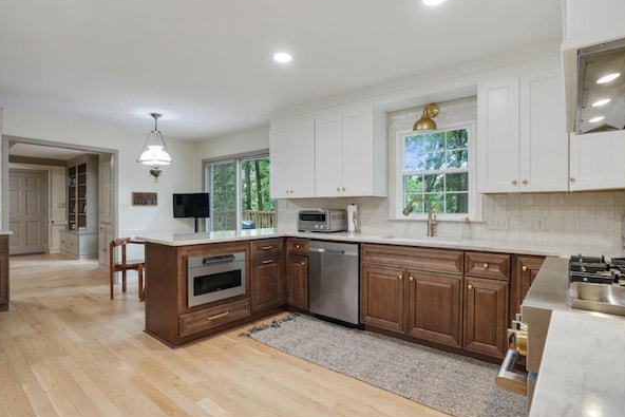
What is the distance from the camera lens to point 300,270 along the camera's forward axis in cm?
379

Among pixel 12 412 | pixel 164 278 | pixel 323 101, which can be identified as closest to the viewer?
pixel 12 412

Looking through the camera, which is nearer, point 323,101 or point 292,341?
point 292,341

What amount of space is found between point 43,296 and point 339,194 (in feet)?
13.5

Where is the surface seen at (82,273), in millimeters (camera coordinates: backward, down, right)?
(-6109, 1142, -4004)

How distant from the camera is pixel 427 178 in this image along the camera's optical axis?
12.1 ft

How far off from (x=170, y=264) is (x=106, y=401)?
110 cm

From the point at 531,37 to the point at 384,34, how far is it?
109 cm

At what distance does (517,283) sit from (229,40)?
2.76 metres

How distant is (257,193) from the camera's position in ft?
18.8

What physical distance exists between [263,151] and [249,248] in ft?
7.59

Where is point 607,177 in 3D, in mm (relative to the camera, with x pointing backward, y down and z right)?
(-2460, -213, 2060)

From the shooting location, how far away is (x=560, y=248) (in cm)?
255

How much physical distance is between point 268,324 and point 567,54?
322 cm

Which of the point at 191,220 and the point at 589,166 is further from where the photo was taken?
the point at 191,220

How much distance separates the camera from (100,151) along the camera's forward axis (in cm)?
529

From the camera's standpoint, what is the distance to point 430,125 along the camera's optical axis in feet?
10.8

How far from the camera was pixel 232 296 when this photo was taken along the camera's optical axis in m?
3.38

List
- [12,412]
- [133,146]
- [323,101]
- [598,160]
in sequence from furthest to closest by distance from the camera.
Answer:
[133,146]
[323,101]
[598,160]
[12,412]

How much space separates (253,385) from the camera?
2.35 m

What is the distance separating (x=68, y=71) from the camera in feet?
10.5

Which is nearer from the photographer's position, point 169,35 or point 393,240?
point 169,35

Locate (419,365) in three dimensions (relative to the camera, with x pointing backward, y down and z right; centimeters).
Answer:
(-262, 117, 80)
